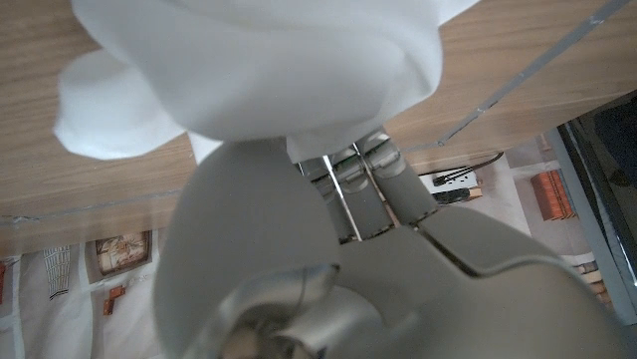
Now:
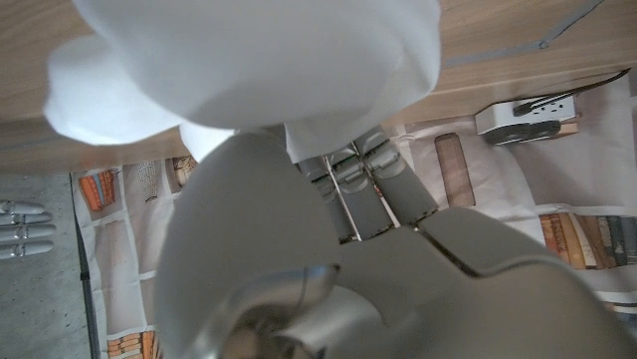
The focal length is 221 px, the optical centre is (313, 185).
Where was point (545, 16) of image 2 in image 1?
[437, 129]
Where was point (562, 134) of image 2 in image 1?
[472, 197]
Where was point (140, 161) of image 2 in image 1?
[49, 247]
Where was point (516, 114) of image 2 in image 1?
[435, 184]
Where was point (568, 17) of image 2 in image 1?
[453, 129]
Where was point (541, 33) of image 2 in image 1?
[438, 137]
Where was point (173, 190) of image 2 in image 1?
[93, 280]
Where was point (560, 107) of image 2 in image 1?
[466, 178]
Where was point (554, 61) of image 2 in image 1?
[453, 150]
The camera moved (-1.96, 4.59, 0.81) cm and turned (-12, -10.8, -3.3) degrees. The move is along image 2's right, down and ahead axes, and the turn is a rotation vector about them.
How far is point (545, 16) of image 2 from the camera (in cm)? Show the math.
Match in image 1: (437, 129)
Lens distortion: small, but non-square pixels can throw off triangulation
Estimated depth ≈ 22.4 cm
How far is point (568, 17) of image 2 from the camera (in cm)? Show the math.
Match in image 1: (453, 129)
Lens distortion: small, but non-square pixels can throw off triangulation
Estimated depth ≈ 22.8 cm
